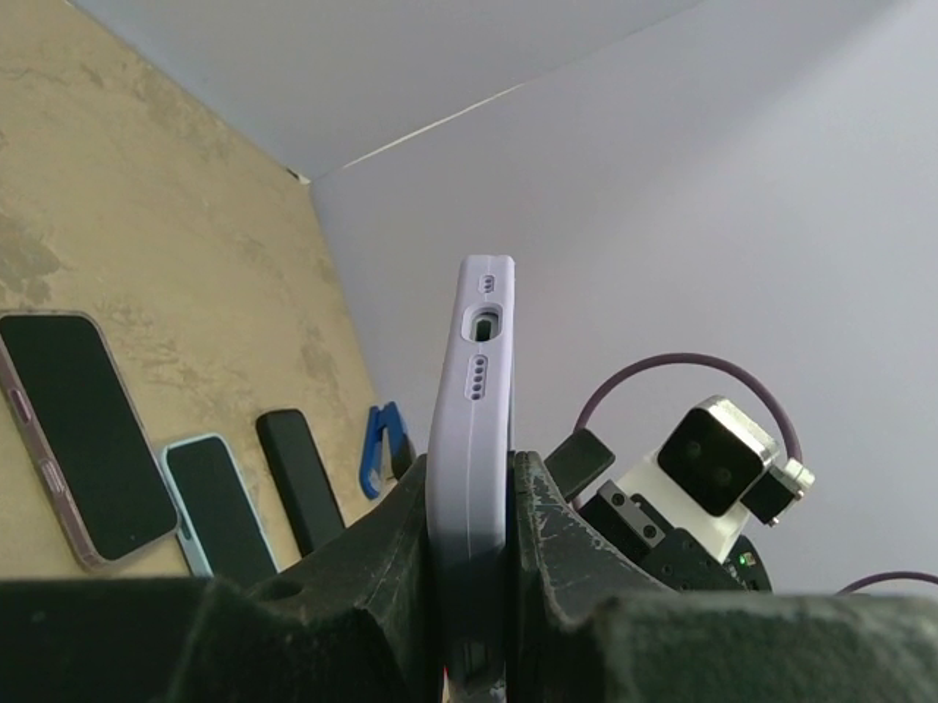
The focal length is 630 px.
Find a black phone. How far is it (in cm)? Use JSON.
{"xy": [52, 362], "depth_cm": 35.0}
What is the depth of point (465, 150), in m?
0.921
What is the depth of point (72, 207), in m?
0.428
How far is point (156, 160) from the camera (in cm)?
55.0
